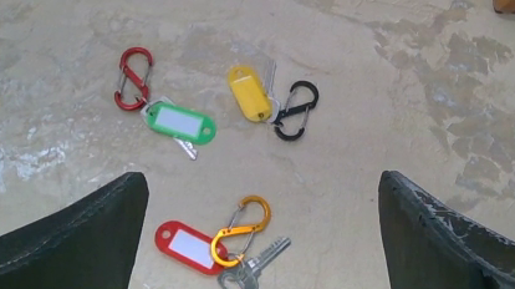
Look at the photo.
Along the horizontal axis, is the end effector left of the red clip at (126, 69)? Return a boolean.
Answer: false
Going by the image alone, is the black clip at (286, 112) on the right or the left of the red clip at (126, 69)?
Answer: right
